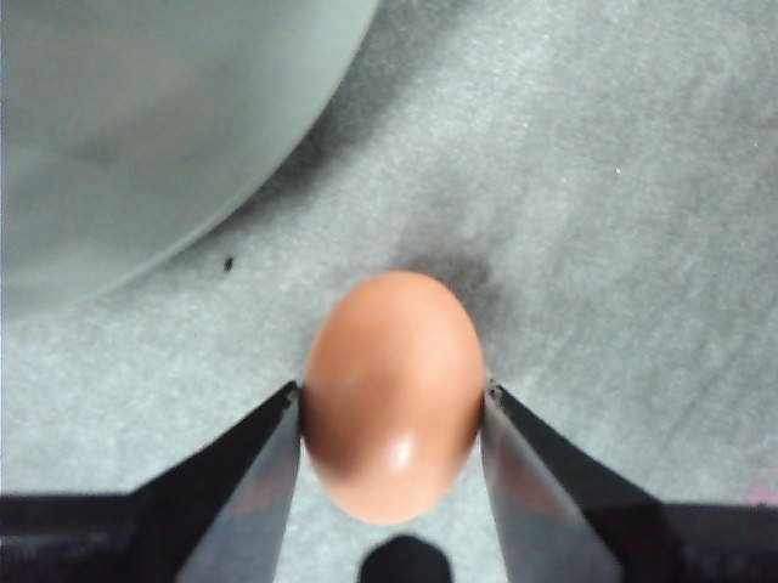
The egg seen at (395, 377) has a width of 40 millimeters.
